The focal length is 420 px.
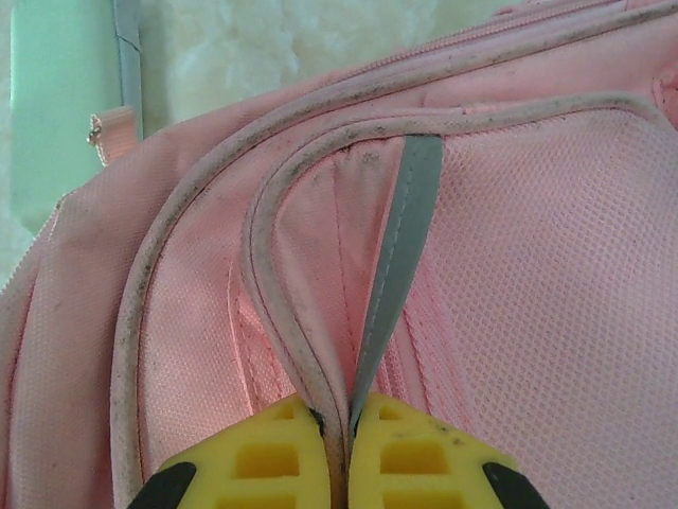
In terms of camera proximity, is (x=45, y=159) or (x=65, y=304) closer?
(x=65, y=304)

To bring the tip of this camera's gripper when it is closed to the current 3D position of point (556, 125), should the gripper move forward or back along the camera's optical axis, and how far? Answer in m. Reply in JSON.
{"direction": "forward", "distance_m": 0.022}

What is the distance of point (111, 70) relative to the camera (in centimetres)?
25.9

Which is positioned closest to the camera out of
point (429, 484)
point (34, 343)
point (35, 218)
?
point (429, 484)

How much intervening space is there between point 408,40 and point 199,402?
25.6 centimetres

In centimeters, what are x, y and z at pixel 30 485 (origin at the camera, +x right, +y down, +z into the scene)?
(-7.4, 5.4, 9.8)

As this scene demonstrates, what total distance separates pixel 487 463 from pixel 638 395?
66 mm

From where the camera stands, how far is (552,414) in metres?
0.10

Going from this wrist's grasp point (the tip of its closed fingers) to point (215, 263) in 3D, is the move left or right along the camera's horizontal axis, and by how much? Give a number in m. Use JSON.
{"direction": "left", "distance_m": 0.033}

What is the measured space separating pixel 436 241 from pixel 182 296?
68 mm

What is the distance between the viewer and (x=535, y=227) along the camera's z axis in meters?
0.11

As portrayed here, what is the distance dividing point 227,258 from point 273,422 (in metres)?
0.05

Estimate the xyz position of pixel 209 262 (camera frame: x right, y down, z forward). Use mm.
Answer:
(-34, 1, 108)

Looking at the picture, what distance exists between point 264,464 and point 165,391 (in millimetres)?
46

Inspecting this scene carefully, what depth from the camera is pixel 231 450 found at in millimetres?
67

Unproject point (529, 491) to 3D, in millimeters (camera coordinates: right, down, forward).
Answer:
(26, 32, 56)

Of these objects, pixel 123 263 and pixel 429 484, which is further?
pixel 123 263

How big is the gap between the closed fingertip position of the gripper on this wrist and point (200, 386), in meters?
0.04

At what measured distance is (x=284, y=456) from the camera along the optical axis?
0.230ft

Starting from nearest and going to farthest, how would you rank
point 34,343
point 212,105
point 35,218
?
point 34,343, point 35,218, point 212,105

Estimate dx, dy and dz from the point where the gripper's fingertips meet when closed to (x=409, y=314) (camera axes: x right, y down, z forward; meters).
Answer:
(0.017, -0.021, 0.014)

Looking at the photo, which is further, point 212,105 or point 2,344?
point 212,105

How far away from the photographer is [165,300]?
0.11 metres

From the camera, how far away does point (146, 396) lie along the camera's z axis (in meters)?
0.10

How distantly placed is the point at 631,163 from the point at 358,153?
3.09 inches

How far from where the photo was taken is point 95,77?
0.833ft

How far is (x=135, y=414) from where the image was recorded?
0.335ft
